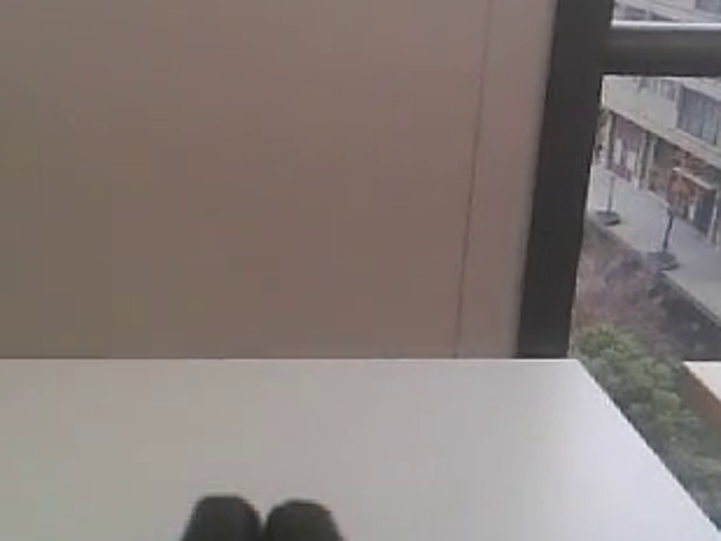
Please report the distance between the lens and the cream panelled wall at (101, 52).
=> ~78.9 cm
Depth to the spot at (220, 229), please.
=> ~84.4 cm
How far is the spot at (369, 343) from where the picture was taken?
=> ~88.8 cm
